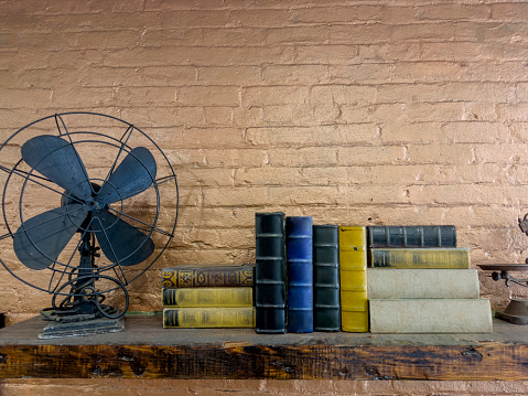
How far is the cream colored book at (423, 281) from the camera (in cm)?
116.8
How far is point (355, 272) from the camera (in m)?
1.161
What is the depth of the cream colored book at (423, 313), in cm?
112.8
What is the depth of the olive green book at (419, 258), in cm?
119.6
